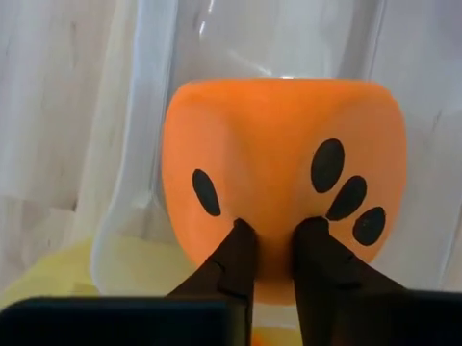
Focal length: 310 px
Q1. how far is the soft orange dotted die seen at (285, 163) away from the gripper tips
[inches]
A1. approx. 1.3 in

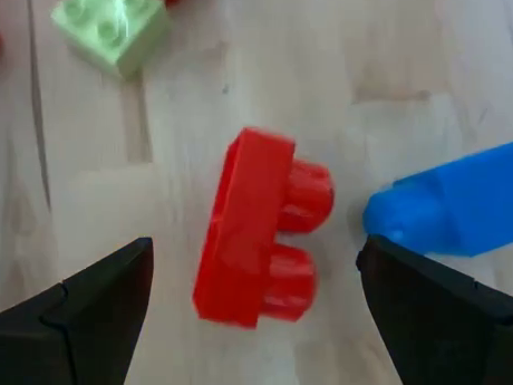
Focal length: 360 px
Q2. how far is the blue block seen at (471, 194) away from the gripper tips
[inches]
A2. approx. 2.9 in

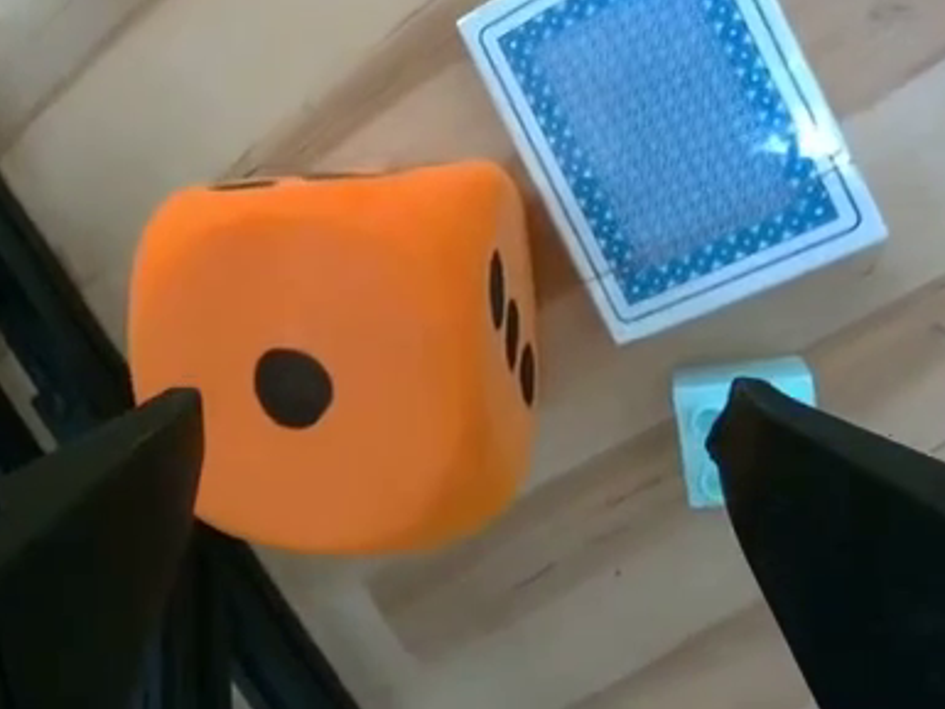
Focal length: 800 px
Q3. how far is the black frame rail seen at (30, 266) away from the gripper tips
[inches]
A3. approx. 7.9 in

